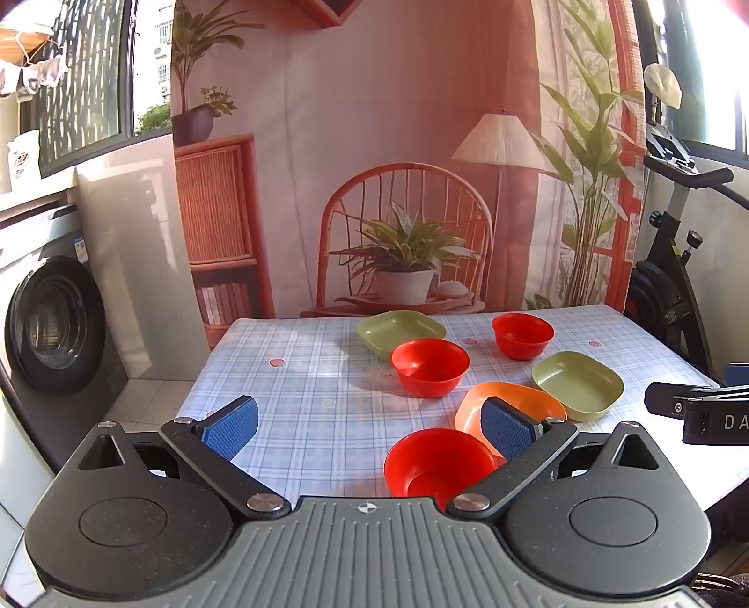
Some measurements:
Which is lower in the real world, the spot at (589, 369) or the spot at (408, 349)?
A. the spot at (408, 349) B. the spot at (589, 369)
B.

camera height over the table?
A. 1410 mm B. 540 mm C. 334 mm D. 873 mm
C.

